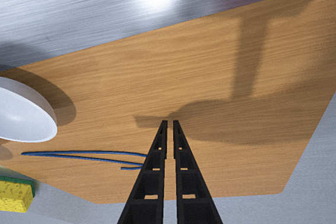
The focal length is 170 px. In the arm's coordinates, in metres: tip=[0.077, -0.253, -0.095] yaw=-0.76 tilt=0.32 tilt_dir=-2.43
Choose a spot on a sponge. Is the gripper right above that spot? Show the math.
Sponge: pixel (8, 193)
Spot straight below the gripper: (170, 121)
Offset right in the picture ≈ -0.258 m
Offset up in the picture ≈ -0.179 m
Picture right, in the arm's axes = (cos(yaw), sin(yaw)) = (cos(-0.76), sin(-0.76)) = (0.725, -0.689)
Picture up, in the arm's axes = (-sin(yaw), cos(yaw)) = (0.689, 0.725)
Move = offset right × picture right + offset up × picture up = -0.258 × (0.725, -0.689) + (-0.179) × (0.689, 0.725) = (-0.310, 0.048) m
New position = tip + move = (0.077, -0.253) + (-0.310, 0.048) = (-0.233, -0.205) m
Distance to move = √((-0.310)² + 0.048²) = 0.314 m
Lined up (within 0.02 m)? 0.314 ≥ 0.02, so no
